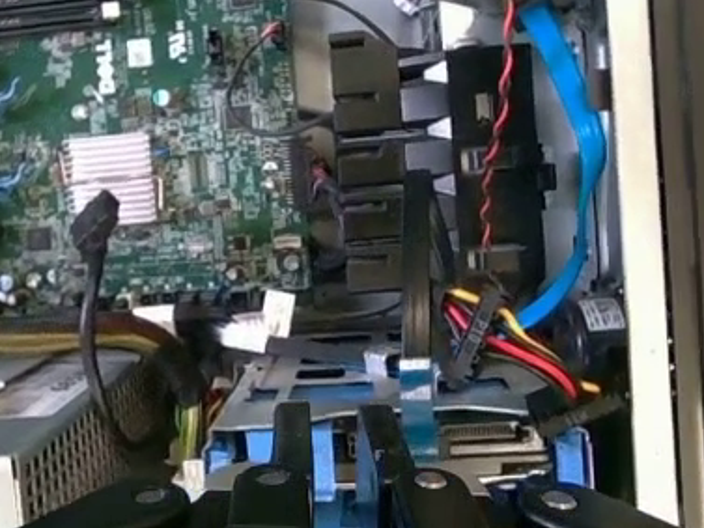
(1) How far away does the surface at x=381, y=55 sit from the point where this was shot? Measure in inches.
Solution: The camera is 10.9 in from the surface at x=381, y=55.
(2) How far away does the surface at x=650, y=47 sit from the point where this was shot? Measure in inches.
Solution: The camera is 8.0 in from the surface at x=650, y=47.
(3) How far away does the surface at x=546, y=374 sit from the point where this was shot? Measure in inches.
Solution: The camera is 7.3 in from the surface at x=546, y=374.
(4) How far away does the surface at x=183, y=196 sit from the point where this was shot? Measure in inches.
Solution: The camera is 14.2 in from the surface at x=183, y=196.
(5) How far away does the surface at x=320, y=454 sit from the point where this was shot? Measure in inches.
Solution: The camera is 8.9 in from the surface at x=320, y=454.
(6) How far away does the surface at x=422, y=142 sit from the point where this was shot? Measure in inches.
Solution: The camera is 10.9 in from the surface at x=422, y=142.
